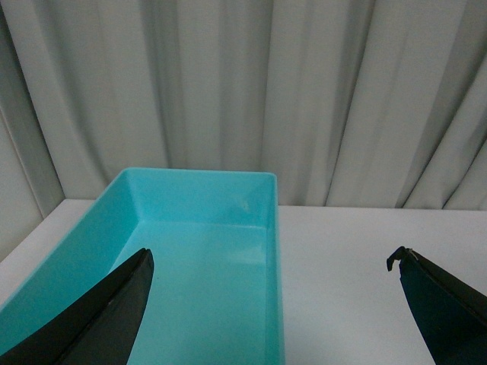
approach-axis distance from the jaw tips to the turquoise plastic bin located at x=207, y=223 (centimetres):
33.4
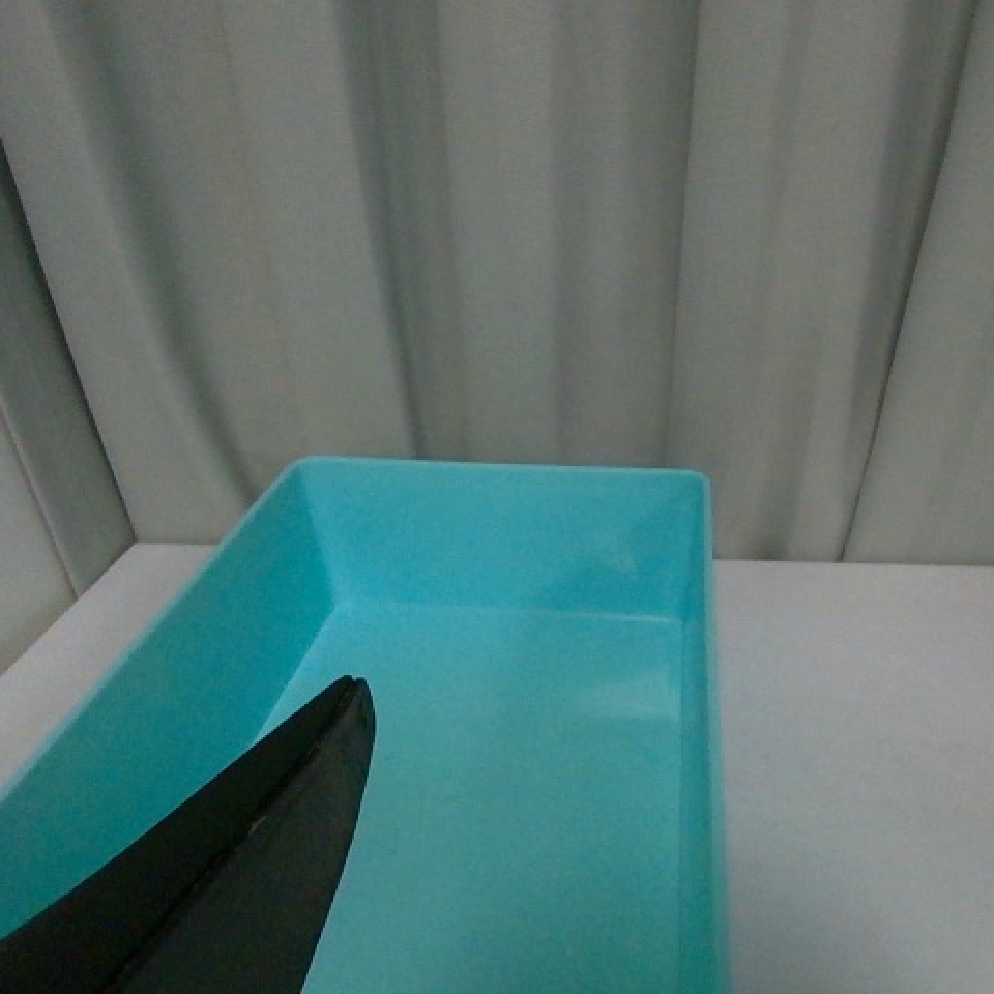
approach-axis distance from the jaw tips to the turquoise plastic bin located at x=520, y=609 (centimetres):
33.5
